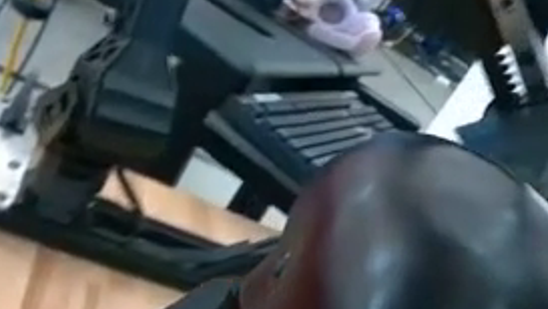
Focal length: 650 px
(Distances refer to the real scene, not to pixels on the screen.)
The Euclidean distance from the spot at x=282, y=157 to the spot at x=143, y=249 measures 25.2 centimetres.
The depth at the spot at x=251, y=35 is 96.2 centimetres.
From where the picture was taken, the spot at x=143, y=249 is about 58.8 centimetres away.
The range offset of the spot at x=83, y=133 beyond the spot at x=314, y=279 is 42.1 centimetres.
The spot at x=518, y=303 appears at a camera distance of 7.3 centimetres.
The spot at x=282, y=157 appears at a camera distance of 79.0 centimetres.
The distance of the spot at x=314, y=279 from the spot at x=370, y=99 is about 114.6 centimetres.
